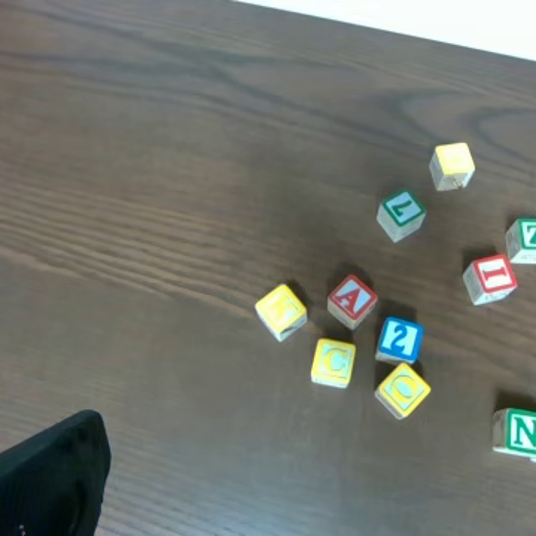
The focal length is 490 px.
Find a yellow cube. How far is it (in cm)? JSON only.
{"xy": [335, 352], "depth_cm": 37.0}
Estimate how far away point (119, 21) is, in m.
0.528
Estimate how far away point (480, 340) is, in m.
0.409
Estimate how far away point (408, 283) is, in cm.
42.6
